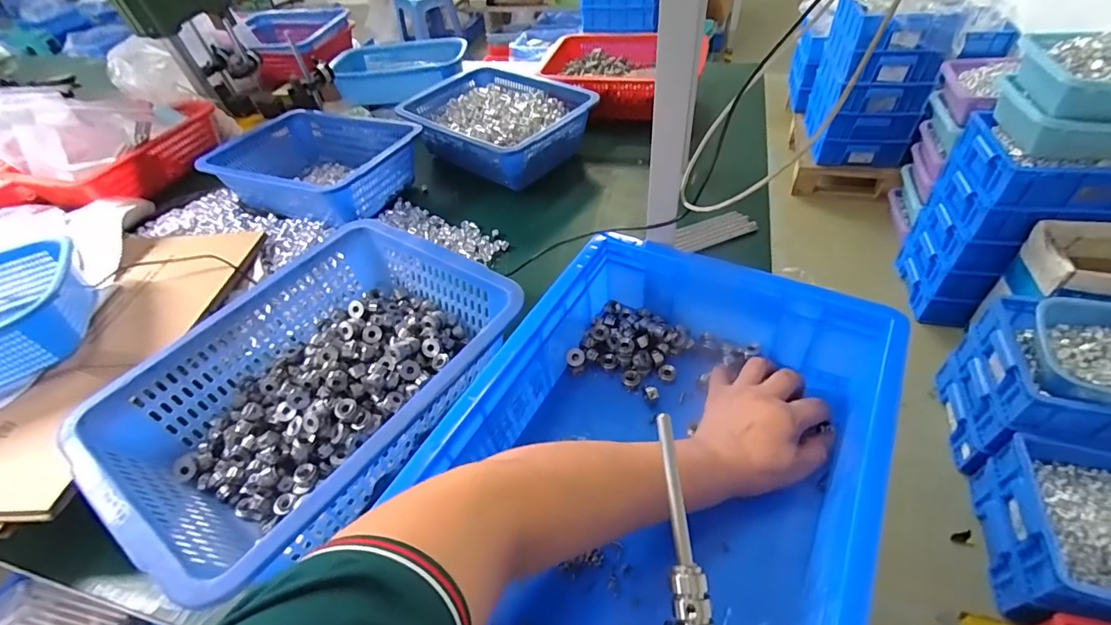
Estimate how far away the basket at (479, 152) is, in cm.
89.6
